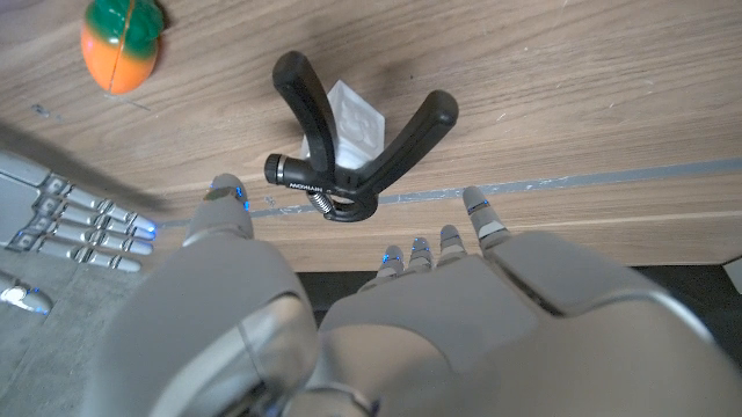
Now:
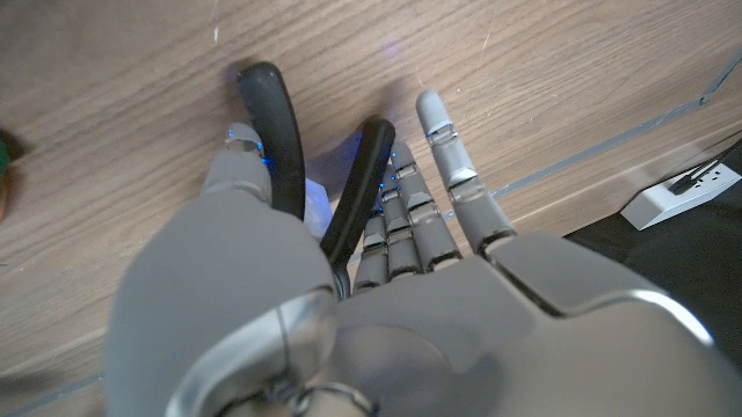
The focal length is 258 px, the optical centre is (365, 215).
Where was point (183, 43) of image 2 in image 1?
out of view
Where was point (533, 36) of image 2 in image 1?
[632, 1]
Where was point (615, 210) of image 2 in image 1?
[716, 260]
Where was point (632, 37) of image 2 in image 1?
out of view
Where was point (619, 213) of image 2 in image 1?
[721, 266]
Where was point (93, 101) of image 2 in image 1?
out of view
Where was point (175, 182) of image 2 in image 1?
[259, 77]
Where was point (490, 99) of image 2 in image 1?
[563, 67]
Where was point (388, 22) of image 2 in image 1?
out of view
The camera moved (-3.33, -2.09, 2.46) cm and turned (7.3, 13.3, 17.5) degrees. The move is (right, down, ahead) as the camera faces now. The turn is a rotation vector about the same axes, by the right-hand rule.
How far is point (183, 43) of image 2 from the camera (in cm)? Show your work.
In image 1: out of view, so can't triangulate
Estimated depth: about 11.7 cm
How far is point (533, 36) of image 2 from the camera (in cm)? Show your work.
In image 1: (632, 1)
Lens distortion: small, but non-square pixels can throw off triangulation
Estimated depth: about 17.1 cm
